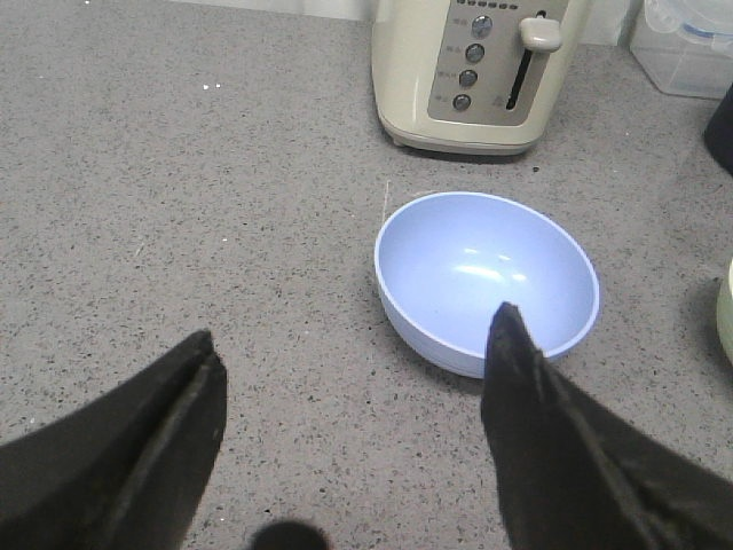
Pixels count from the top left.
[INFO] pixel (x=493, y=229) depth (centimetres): 39
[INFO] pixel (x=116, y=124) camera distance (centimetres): 49
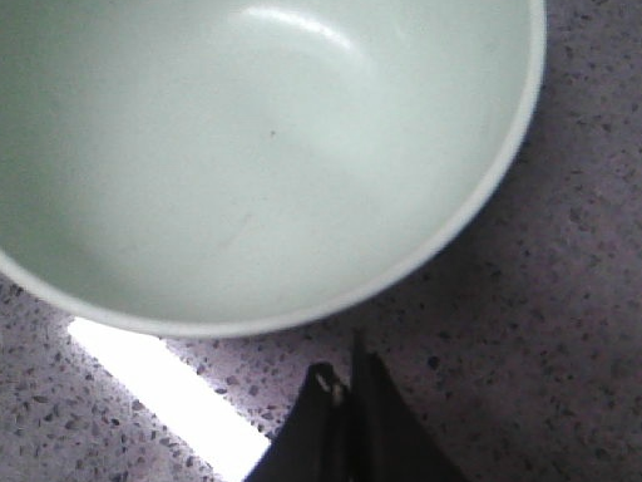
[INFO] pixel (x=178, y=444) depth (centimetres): 16
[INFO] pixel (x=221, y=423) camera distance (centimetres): 16
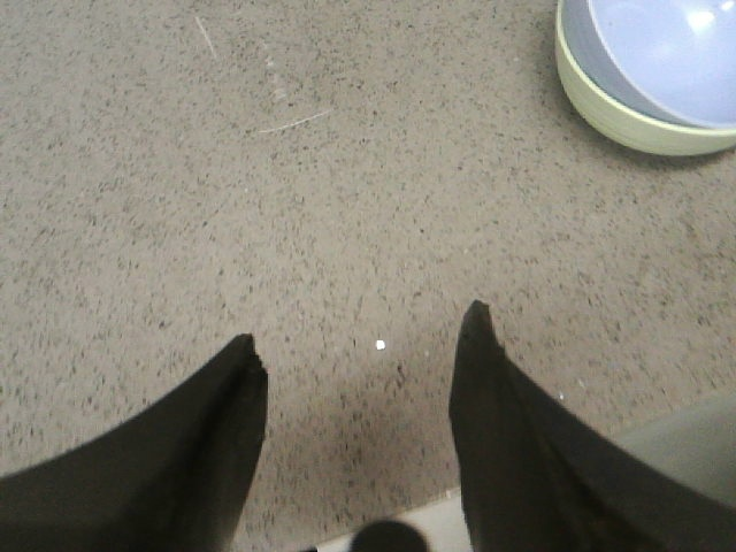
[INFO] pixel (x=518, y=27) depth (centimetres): 37
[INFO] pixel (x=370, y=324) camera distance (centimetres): 29
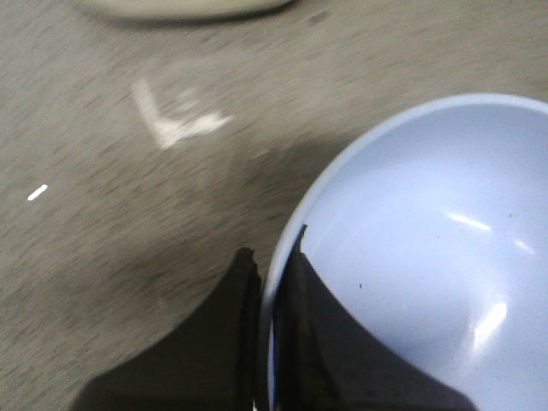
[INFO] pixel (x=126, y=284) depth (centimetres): 21
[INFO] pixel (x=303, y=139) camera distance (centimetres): 25
